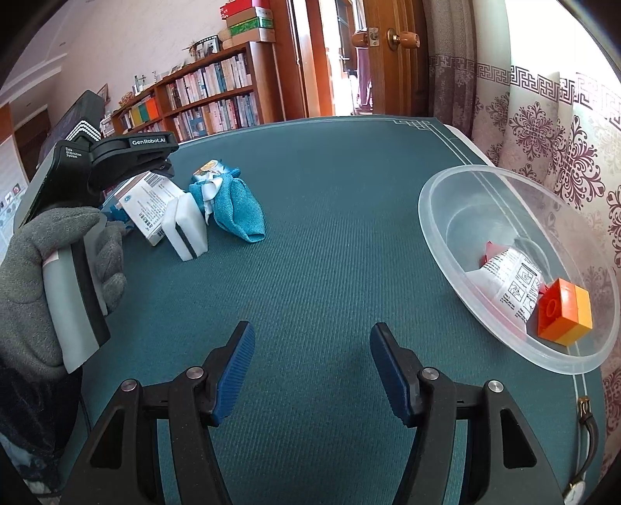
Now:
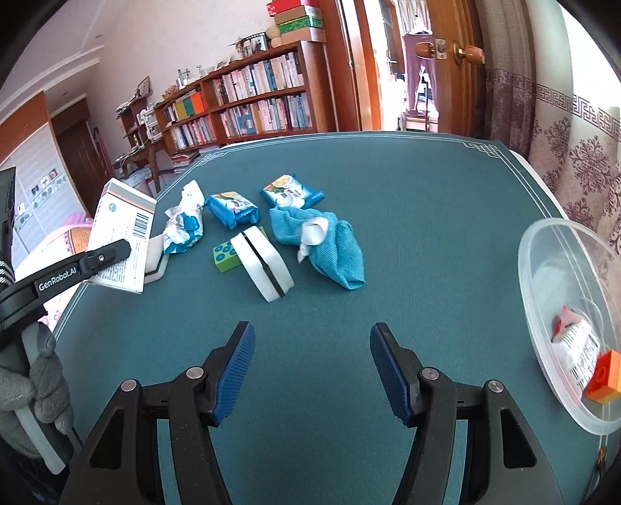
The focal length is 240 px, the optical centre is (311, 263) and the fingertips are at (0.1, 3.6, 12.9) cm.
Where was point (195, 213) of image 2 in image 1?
[131, 205]
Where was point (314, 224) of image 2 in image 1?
[209, 182]
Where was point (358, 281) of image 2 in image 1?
[258, 234]
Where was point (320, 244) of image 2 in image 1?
[215, 198]
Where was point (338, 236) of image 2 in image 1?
[232, 192]
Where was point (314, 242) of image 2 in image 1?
[209, 197]
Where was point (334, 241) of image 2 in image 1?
[229, 195]
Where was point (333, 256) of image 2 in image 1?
[228, 210]
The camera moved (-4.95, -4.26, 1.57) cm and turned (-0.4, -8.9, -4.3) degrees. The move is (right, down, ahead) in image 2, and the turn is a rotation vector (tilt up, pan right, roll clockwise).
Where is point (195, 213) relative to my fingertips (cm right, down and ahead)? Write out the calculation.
Match in image 1: (131, 205)
Lens distortion: too large to triangulate
Depth by eye ~ 27.7 cm
Right of the camera ~ -14.8 cm
Down from the camera ~ -6.3 cm
From the fingertips = (right, down, depth) - fingertips = (-14.8, -6.3, 27.7) - (0.1, 3.6, 12.9) = (-14.9, -9.9, 14.8) cm
Between the fingers? no
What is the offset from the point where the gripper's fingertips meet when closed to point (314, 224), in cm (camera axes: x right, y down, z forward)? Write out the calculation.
Match in image 1: (209, 182)
Lens distortion: too large to triangulate
Depth by eye ~ 16.2 cm
Right of the camera = (x - centre x) * depth / focal length = (314 - 311) * 16.2 / 240 = 0.2 cm
Down from the camera = (y - centre y) * depth / focal length = (224 - 263) * 16.2 / 240 = -2.6 cm
From the fingertips = (right, down, depth) - fingertips = (0.2, -2.6, 16.2) - (0.1, 3.6, 12.9) = (0.1, -6.2, 3.3) cm
Between the fingers? no
